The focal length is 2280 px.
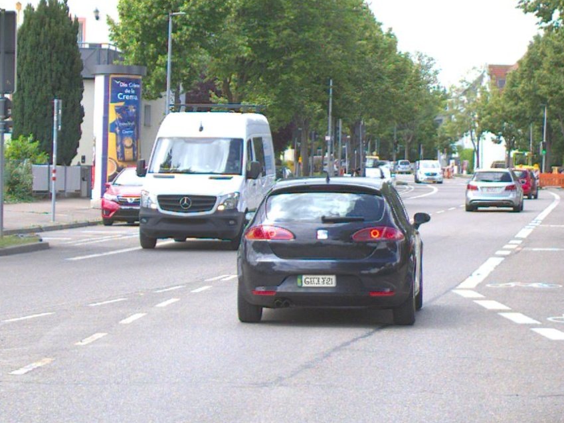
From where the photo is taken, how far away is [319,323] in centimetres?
2233

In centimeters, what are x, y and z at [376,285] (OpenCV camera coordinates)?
(87, 69, 2113)

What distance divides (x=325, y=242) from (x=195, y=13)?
173 feet

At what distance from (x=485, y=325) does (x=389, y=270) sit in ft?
5.26

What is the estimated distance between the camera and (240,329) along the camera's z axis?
21.5 m

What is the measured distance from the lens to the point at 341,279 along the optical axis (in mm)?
21087

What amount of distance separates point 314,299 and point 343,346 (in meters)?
1.86

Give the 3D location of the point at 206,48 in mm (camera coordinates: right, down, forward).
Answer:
(-2430, -5223, 73560)

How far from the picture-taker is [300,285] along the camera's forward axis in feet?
68.7

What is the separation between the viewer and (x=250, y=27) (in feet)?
242

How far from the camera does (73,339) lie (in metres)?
19.6

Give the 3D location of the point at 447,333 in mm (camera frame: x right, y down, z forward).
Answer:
(1533, 1119, 21190)

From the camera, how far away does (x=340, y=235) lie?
21.2 meters

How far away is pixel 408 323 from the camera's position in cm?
2157

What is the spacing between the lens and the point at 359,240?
69.6ft

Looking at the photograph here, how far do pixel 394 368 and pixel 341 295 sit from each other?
152 inches
